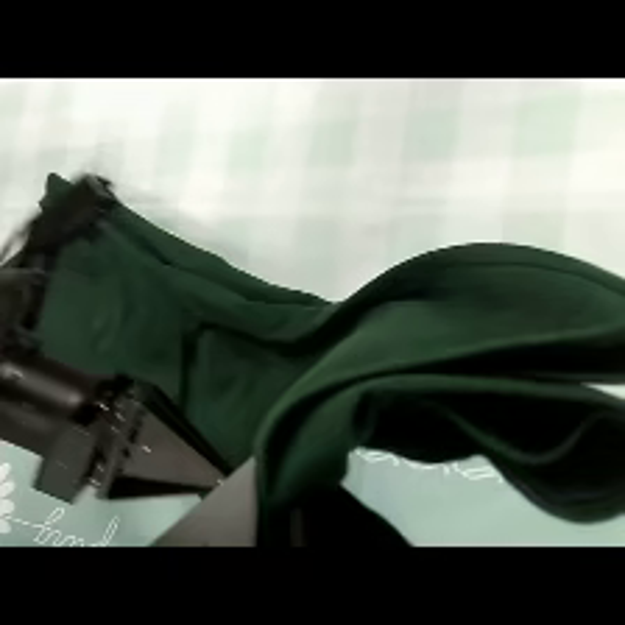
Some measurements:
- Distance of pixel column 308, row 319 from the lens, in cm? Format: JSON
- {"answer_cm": 48.0}
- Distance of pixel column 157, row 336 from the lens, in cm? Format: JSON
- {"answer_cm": 55.7}
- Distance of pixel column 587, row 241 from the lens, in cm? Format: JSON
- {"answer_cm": 40.3}
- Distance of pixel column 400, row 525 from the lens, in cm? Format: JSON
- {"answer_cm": 42.8}
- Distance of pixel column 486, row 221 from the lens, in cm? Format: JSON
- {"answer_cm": 43.5}
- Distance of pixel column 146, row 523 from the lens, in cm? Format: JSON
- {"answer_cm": 53.2}
